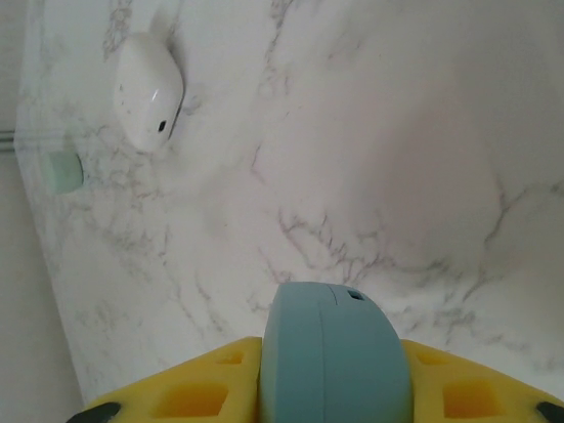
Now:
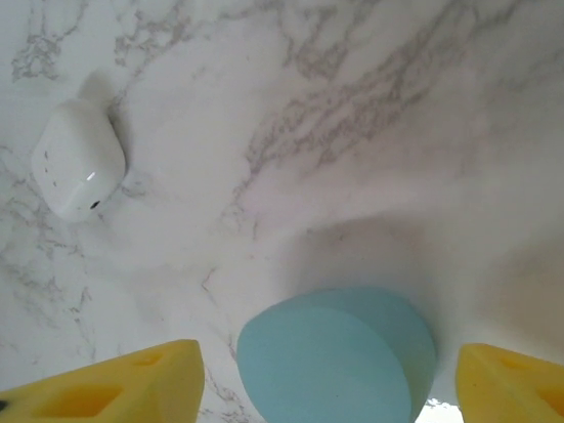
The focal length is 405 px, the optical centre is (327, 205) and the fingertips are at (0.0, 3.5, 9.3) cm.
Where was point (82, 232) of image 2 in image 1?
[160, 171]
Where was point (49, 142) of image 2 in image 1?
[122, 73]
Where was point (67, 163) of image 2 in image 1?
[136, 87]
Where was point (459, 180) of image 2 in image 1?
out of view
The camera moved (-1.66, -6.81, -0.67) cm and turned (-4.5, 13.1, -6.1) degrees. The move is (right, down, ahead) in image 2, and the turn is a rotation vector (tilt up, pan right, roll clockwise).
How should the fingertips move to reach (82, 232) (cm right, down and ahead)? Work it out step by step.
Same point in image 1: (160, 171)
Lens distortion: small
With the camera's turn undone = (160, 171) rotated by (4.5, -13.1, 6.1) degrees = (42, 106)
Disparity in y = 106 - 232 = -126 px
Pixels from centre = 106 - 205 = -99 px
Depth = (focal length × move down - pixels from centre × move ahead) / disparity = (405 × (-6.81) - (-99) × (-0.67)) / (-126) = (-2758.05 - 66.33) / (-126) = -2824.38 / (-126) = 22.4 cm
Right of the camera = (x - centre x) × depth / focal length = (82 - 327) × 22.4 / 405 = -13.6 cm
Down from the camera = (y - centre y) × depth / focal length = (232 - 205) × 22.4 / 405 = 1.5 cm
Offset = (right, down, depth) - fingertips = (-13.6, 1.5, 22.4) - (0.0, 3.5, 9.3) = (-13.6, -2.0, 13.1) cm
Would closing now pinch that exact spot? no
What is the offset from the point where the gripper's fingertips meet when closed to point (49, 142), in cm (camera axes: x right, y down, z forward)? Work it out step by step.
Same point in image 1: (122, 73)
Lens distortion: small
With the camera's turn undone = (122, 73) rotated by (4.5, -13.1, 6.1) degrees = (-1, -19)
Disparity in y = -19 - 142 = -161 px
Pixels from centre = -19 - 205 = -224 px
Depth = (focal length × move down - pixels from centre × move ahead) / disparity = (405 × (-6.81) - (-224) × (-0.67)) / (-161) = (-2758.05 - 150.08) / (-161) = -2908.13 / (-161) = 18.1 cm
Right of the camera ≈ -12.6 cm
Down from the camera ≈ -2.9 cm
Offset = (right, down, depth) - fingertips = (-12.6, -2.9, 18.1) - (0.0, 3.5, 9.3) = (-12.6, -6.4, 8.8) cm
Would closing now pinch that exact spot? no
